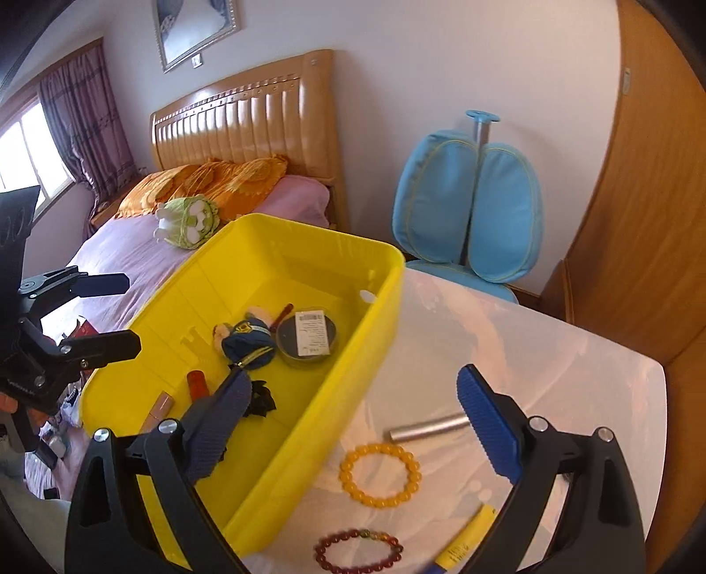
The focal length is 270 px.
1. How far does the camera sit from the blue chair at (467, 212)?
That's 67 centimetres.
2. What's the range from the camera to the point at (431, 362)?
30 centimetres from the camera.
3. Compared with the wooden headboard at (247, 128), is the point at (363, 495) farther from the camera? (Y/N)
N
